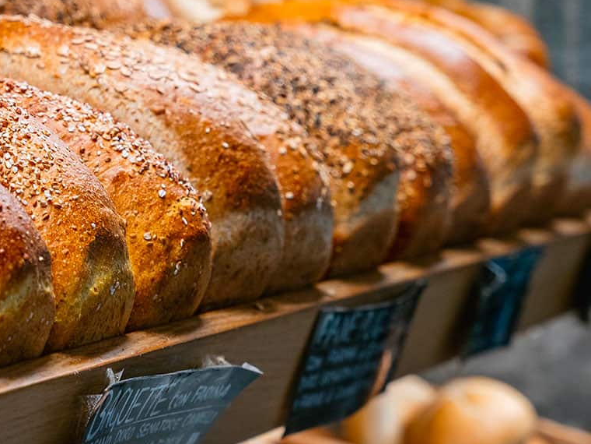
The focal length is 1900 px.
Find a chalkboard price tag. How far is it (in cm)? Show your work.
Location: (349, 358)
Endpoints: (286, 432), (417, 281)
Apparent span = √((417 − 286)² + (432 − 281)²) = 200 px
Physical span ≈ 11.2 cm
Depth = focal length × physical span / apparent span = 1900 × 11.2 / 200 = 106.4 cm
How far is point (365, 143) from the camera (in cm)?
111.9
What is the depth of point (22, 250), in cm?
83.8
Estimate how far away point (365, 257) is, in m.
1.118
